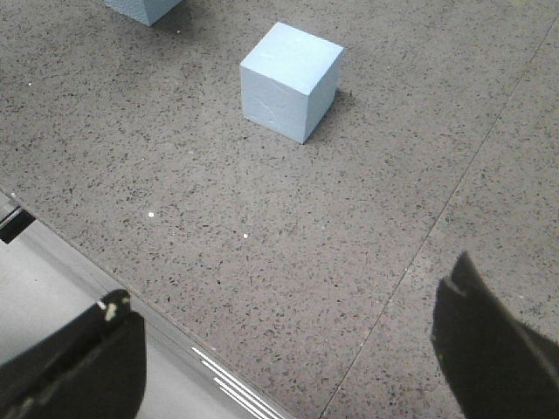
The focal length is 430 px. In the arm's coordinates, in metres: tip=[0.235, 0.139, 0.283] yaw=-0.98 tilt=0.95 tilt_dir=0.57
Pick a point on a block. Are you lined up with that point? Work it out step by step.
Block: at (290, 73)
Spot straight below the gripper: (282, 413)
Error right in the image ~ 0.010 m
Error up in the image ~ 0.217 m
Image right, in the arm's axes = (cos(yaw), sin(yaw)) = (cos(-0.98), sin(-0.98)) = (0.557, -0.830)
Image up, in the arm's axes = (-sin(yaw), cos(yaw)) = (0.830, 0.557)
Move = error right * image right + error up * image up = 0.010 * (0.557, -0.830) + 0.217 * (0.830, 0.557) = (0.186, 0.113) m
New position = tip + move = (0.235, 0.139) + (0.186, 0.113) = (0.421, 0.252) m
Distance to move = sqrt(0.186**2 + 0.113**2) = 0.218 m
Lined up (within 0.02 m)? 0.218 >= 0.02, so no
